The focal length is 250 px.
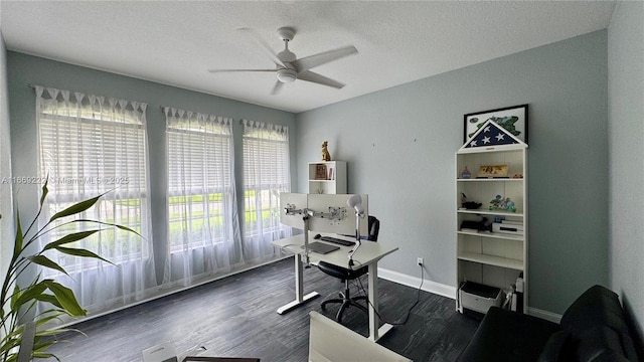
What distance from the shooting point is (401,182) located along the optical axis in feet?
10.8

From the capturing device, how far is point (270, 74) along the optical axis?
9.49 feet

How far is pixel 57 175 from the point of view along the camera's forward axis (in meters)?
2.40

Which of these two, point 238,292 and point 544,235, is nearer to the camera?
point 544,235

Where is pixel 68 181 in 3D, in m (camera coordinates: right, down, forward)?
(-2.45, 0.00, 2.45)

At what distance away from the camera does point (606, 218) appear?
205 centimetres

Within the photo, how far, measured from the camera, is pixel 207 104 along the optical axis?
3.48 metres

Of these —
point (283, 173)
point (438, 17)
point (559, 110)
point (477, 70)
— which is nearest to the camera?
point (438, 17)

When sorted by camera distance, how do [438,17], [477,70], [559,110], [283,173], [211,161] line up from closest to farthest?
[438,17], [559,110], [477,70], [211,161], [283,173]

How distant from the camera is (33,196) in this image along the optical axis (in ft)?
7.64

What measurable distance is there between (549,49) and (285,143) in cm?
346

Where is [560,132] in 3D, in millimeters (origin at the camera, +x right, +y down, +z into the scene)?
(2115, -432, 2242)

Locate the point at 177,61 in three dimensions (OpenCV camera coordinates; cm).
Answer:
(-145, -120, 254)

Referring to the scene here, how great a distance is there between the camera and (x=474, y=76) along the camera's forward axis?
2.70 m

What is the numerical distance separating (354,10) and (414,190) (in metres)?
2.13

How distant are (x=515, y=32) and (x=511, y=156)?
1.09 meters

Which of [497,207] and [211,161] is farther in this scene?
[211,161]

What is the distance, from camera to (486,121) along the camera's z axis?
8.39 ft

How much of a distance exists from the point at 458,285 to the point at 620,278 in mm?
1148

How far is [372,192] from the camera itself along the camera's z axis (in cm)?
361

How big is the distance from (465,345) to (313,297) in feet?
4.95

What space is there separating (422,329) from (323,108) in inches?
130

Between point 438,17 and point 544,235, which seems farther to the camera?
point 544,235
